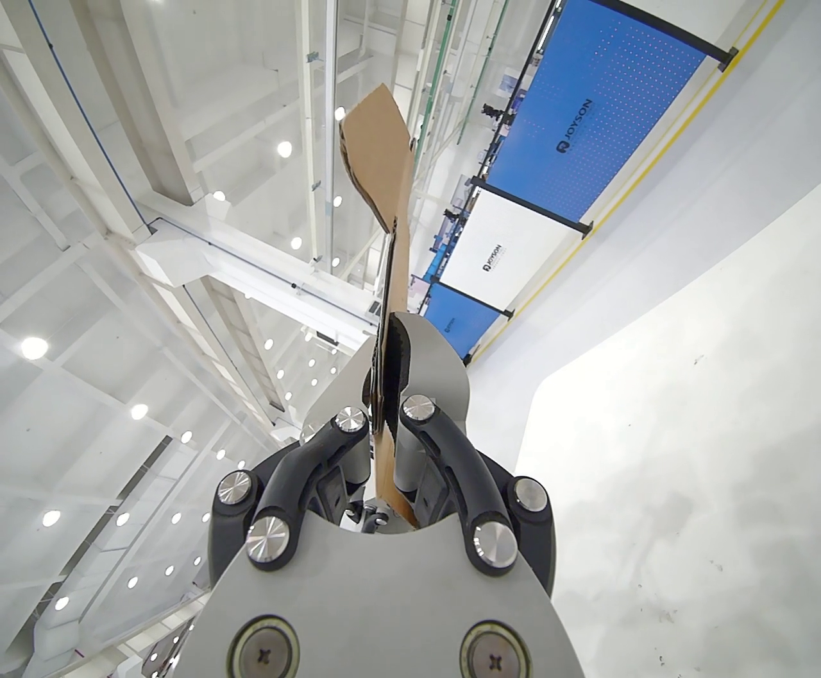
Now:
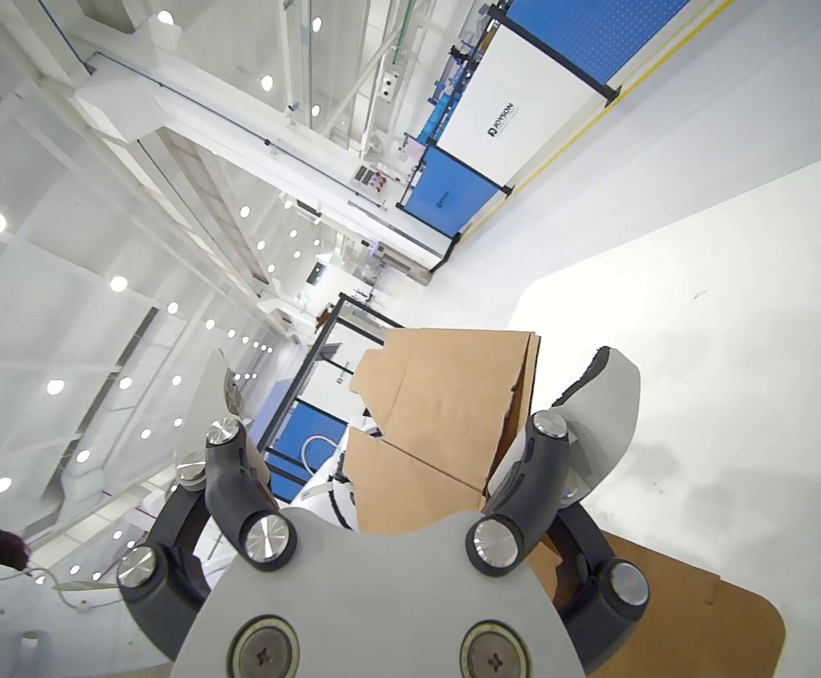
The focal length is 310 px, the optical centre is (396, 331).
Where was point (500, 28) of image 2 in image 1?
[482, 192]
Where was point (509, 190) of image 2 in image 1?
[510, 313]
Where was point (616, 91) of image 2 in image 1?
[589, 226]
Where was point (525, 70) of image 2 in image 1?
[508, 218]
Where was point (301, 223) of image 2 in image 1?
[320, 353]
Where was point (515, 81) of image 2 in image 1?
[501, 227]
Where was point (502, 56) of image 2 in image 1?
[486, 212]
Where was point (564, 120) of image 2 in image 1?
[549, 252]
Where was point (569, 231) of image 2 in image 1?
[573, 343]
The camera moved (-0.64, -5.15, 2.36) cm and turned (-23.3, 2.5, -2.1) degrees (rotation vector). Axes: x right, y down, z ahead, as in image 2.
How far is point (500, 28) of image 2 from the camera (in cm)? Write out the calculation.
Same point in image 1: (482, 192)
Lens distortion: too large to triangulate
Depth by eye ≈ 221.1 cm
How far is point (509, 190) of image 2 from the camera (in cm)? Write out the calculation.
Same point in image 1: (510, 313)
Lens distortion: small
Without the rotation = (510, 313) rotated by (23.3, -2.5, 2.1) degrees = (510, 182)
Parallax in y = 182 - 190 = -8 px, too small to triangulate
Depth by eye ≈ 345.1 cm
